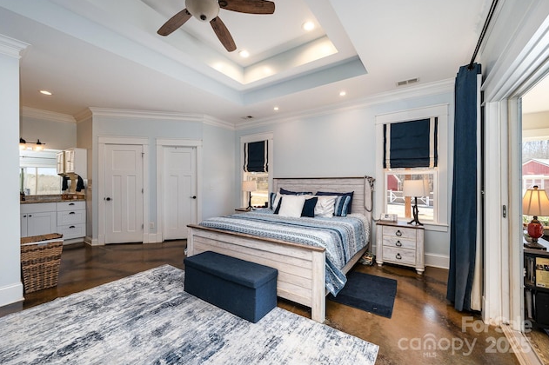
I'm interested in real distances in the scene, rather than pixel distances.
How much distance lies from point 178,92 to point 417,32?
3186 millimetres

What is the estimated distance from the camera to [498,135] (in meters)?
1.91

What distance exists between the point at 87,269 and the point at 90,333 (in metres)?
1.76

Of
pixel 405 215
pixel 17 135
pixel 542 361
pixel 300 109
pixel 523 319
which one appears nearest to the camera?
pixel 542 361

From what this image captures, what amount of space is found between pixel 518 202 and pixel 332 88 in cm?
250

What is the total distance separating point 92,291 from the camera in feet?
8.22

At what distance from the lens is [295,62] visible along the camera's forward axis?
3277 millimetres

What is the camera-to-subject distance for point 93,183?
4.40 meters

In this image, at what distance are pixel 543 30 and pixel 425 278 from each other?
267 cm

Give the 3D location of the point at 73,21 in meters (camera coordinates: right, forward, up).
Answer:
(-1.94, 2.21, 1.56)

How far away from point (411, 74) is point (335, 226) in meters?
2.24

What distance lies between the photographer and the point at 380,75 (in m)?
3.07

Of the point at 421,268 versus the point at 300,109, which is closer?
the point at 421,268

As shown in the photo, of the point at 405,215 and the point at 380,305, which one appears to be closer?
the point at 380,305

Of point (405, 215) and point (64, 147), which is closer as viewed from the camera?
point (405, 215)

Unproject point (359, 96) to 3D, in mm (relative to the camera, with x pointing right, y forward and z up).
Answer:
(1407, 3817, 1415)

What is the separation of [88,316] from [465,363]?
9.75 ft

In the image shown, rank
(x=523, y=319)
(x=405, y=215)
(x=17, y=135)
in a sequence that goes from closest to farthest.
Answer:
1. (x=523, y=319)
2. (x=17, y=135)
3. (x=405, y=215)

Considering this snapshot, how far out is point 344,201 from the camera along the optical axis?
364 centimetres

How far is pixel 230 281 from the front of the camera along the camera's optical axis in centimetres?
206

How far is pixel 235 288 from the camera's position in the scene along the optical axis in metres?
2.05

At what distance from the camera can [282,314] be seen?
2.10m

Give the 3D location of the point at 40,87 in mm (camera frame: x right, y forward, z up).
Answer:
(-3487, 3417, 1420)
